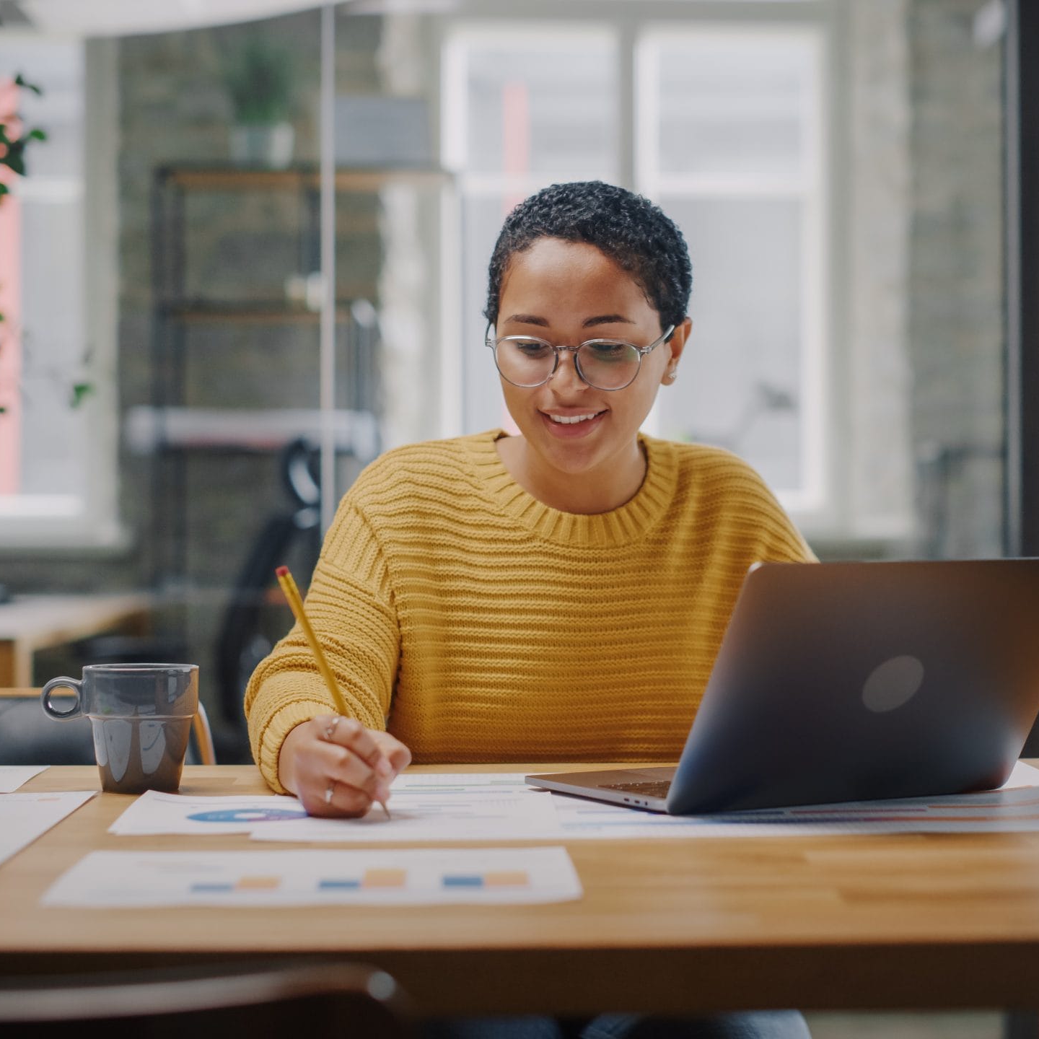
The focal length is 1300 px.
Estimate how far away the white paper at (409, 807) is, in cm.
96.2
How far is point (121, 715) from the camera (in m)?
1.055
